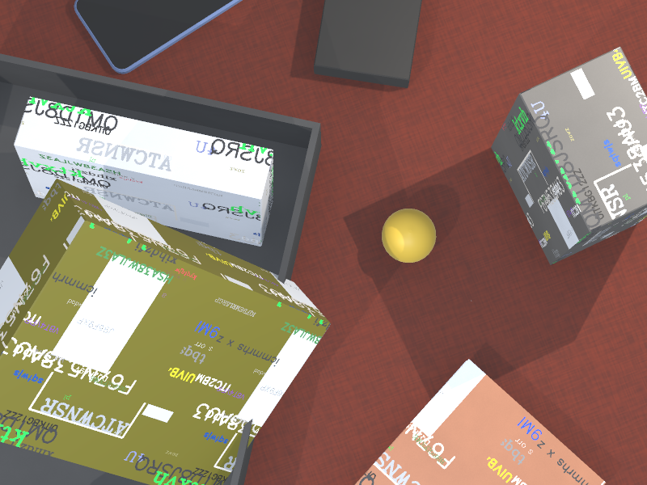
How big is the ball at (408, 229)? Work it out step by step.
True size ≈ 3.9 cm
Endpoints: (408, 208), (408, 262)
Size in pixels = 262 - 208 = 54 px
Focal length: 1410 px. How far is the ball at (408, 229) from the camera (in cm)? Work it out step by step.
Distance from the camera = focal length · true size / size in pixels = 1410 · 3.9 / 54 = 101.8 cm
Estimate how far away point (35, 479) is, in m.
1.021
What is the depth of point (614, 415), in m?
1.029
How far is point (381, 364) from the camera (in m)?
1.035
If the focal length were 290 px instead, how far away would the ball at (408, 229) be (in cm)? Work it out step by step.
Distance from the camera = focal length · true size / size in pixels = 290 · 3.9 / 54 = 20.9 cm
